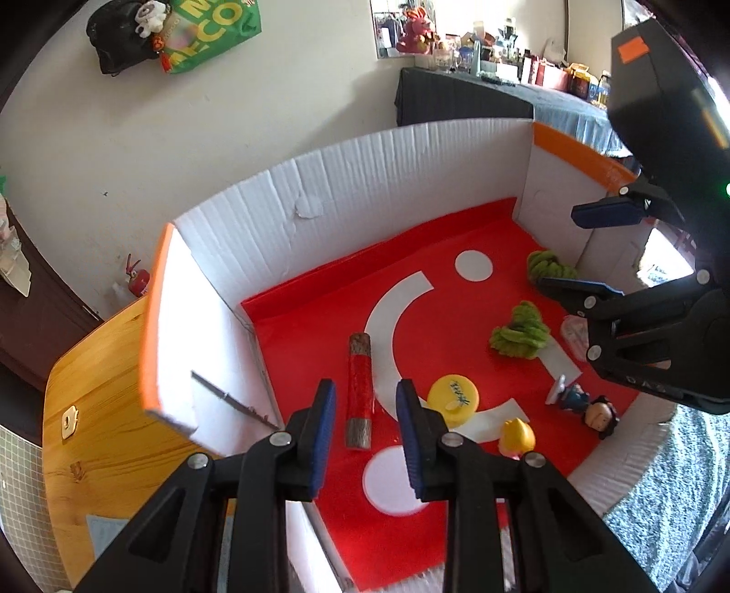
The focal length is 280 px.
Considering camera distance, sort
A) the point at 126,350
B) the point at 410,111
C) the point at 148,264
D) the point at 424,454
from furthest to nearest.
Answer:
the point at 148,264 > the point at 410,111 > the point at 126,350 > the point at 424,454

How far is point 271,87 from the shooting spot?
73.0 cm

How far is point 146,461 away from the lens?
135 millimetres

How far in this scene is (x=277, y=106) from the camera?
2.638 ft

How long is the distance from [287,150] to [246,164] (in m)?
0.176

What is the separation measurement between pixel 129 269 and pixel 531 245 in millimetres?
1458

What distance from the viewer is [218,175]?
0.918 meters

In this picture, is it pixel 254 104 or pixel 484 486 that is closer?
pixel 484 486

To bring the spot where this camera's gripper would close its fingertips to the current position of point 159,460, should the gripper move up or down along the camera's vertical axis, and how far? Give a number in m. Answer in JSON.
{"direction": "down", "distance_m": 0.065}

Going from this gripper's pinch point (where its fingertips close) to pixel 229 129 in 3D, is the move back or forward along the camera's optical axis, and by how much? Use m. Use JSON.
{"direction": "forward", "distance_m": 0.661}

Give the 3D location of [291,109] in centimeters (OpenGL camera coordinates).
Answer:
(-28.6, 79.9, -83.8)

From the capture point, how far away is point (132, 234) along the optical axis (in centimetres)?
88.1

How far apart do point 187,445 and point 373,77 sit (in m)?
1.283

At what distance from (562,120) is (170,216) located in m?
1.499

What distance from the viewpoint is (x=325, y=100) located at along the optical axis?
858mm

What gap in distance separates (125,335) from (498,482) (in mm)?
314

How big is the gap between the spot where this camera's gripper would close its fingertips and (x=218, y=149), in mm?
1134

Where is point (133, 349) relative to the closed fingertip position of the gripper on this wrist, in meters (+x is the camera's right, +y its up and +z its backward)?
(-0.216, 0.004, -0.063)

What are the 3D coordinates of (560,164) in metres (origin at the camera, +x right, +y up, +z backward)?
(0.173, 0.135, -0.177)

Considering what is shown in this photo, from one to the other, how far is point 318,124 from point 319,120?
19mm

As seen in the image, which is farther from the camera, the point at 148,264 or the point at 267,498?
the point at 148,264

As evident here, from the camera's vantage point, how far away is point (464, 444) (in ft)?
0.245

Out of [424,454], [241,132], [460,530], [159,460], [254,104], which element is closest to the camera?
[460,530]

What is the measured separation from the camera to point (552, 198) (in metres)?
0.206

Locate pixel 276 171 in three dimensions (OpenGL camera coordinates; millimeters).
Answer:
(-58, 94, -157)

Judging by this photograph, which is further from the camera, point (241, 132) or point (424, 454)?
point (241, 132)

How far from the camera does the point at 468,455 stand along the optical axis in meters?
0.070
